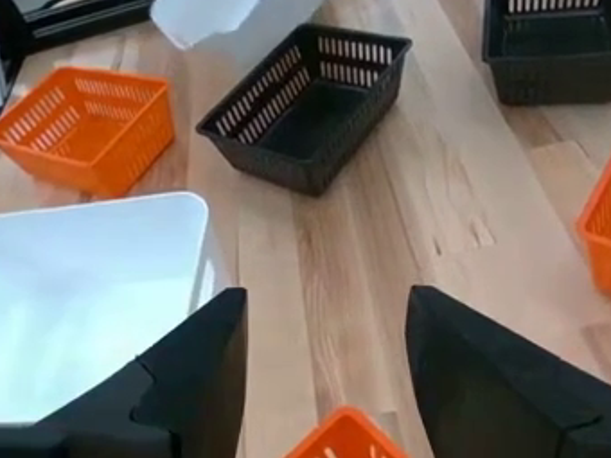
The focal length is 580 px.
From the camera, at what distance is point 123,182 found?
0.50 m

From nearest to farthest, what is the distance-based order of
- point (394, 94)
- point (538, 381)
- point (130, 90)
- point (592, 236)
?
point (538, 381)
point (592, 236)
point (394, 94)
point (130, 90)

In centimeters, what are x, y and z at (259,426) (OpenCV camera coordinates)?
(-2.7, 11.4, 33.7)

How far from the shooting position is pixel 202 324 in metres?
0.09

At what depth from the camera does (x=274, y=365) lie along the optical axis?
1.187ft

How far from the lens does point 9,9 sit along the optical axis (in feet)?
2.44

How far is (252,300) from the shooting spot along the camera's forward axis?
398 millimetres

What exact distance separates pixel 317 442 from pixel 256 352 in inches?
4.62

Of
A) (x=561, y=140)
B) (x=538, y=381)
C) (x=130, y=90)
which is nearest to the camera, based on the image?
(x=538, y=381)

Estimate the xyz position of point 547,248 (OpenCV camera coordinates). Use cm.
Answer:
(15.3, 1.2, 37.5)

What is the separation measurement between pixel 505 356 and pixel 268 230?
0.36 metres

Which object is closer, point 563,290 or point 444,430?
point 444,430

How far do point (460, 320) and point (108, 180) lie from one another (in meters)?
0.45

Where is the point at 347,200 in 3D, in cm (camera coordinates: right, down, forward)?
(3.1, -2.2, 44.1)

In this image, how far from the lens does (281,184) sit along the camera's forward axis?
1.517 feet

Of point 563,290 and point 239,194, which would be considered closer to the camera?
point 563,290

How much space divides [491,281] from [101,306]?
0.27 m

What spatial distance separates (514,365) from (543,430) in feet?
0.04

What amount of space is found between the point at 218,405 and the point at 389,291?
1.013 ft

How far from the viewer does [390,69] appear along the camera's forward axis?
0.46 m

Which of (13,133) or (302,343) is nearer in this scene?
(302,343)

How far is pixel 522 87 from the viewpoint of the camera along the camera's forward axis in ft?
1.48

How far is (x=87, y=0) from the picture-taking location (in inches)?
31.13
